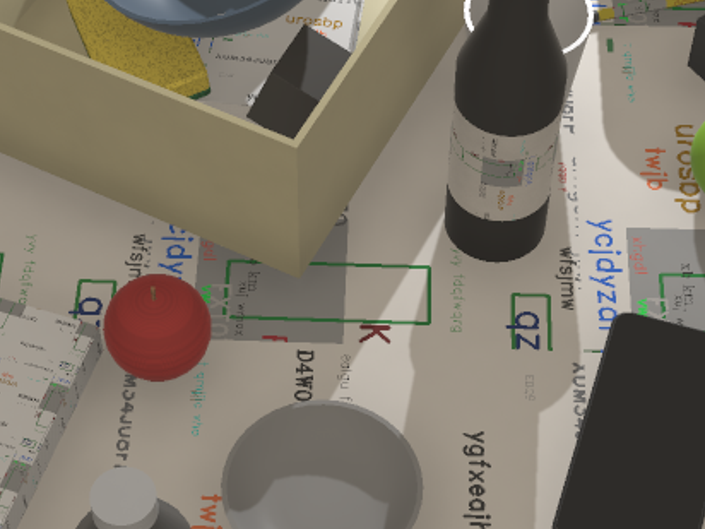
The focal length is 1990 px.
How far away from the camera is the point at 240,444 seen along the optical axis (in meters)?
1.069

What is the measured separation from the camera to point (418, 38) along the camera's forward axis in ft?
3.924

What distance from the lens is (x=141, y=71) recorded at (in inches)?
46.70

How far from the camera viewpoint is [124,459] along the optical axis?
1.087m

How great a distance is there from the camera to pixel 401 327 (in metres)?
1.141

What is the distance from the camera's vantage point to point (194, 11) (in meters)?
1.195

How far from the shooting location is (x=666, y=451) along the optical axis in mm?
1085
